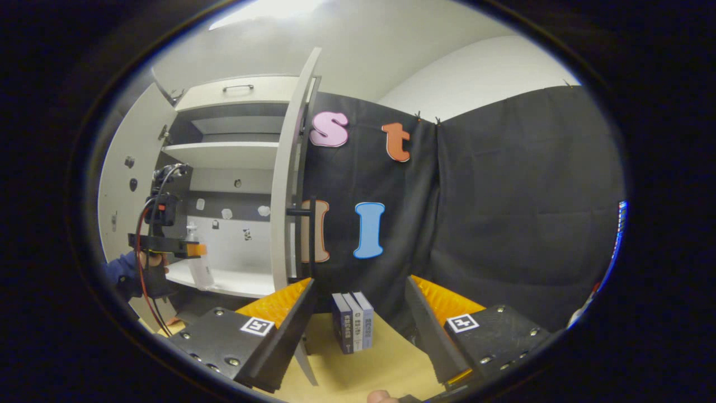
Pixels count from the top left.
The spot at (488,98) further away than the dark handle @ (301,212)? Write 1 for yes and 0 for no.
1

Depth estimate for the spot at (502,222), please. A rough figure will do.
62 centimeters.

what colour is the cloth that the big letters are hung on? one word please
black

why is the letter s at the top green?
it's pink, not green

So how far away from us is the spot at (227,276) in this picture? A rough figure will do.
47 centimeters.

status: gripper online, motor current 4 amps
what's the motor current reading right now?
the motor current is 4 amps.

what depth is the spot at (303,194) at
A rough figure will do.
74 centimeters.

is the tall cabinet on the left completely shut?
no, it's standing open.

